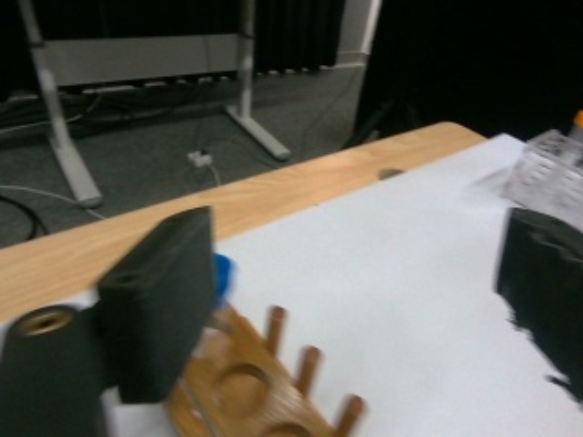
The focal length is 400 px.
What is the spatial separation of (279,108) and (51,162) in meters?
1.08

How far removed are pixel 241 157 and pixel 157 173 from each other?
340mm

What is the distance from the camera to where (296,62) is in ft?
8.13

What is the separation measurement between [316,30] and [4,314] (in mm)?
2462

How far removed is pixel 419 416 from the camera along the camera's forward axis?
24.1cm

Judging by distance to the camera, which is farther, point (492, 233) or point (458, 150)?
point (458, 150)

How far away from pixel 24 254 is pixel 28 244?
11 millimetres

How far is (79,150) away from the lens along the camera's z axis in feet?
5.17

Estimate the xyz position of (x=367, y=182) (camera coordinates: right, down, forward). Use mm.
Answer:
(95, -44, 488)

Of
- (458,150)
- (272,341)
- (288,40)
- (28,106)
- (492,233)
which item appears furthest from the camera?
(288,40)

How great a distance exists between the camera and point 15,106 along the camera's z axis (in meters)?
1.75

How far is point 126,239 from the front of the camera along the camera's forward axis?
0.36 meters

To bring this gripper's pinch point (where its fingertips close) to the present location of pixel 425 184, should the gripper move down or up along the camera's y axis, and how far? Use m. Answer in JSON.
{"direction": "up", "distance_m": 0.048}

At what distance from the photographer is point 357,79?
2.61 metres

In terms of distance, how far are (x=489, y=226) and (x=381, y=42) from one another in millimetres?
1187

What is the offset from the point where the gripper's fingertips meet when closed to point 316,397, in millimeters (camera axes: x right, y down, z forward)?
(-2, 104, 132)

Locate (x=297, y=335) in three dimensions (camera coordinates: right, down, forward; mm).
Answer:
(5, 83, 279)

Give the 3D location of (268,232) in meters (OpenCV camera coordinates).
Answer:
(-0.020, 0.012, 0.362)

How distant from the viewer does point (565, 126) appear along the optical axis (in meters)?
0.95

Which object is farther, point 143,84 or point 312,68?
point 312,68

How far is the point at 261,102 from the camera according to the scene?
6.981 ft

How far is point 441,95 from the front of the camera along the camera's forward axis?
4.528 feet

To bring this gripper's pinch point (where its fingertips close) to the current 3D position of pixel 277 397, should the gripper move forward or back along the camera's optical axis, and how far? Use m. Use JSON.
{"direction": "forward", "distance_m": 0.042}

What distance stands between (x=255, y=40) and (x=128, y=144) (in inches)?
40.43

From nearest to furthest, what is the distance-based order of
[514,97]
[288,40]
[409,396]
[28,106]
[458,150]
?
[409,396], [458,150], [514,97], [28,106], [288,40]

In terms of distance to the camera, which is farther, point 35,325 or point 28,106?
point 28,106

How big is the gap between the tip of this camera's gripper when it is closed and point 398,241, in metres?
0.27
